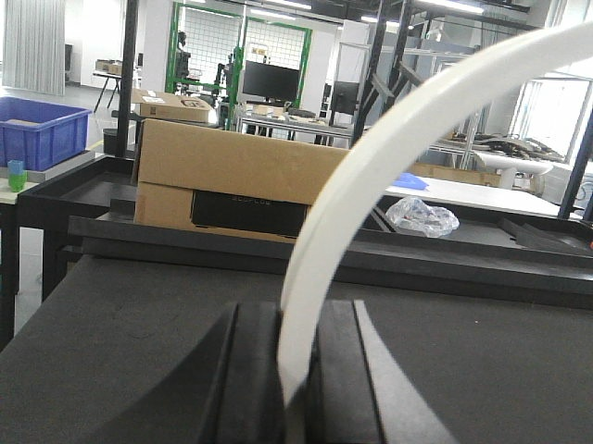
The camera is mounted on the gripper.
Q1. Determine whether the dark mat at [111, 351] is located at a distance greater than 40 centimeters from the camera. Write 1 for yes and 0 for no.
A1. 1

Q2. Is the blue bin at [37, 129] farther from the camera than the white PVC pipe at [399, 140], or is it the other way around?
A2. The blue bin

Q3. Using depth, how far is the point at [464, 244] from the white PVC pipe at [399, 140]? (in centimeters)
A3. Approx. 129.1 centimeters

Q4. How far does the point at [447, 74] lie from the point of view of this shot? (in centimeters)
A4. Approx. 8.9 centimeters

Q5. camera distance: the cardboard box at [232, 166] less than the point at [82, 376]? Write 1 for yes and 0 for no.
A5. 0

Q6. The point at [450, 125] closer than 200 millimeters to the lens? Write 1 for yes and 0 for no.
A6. 1

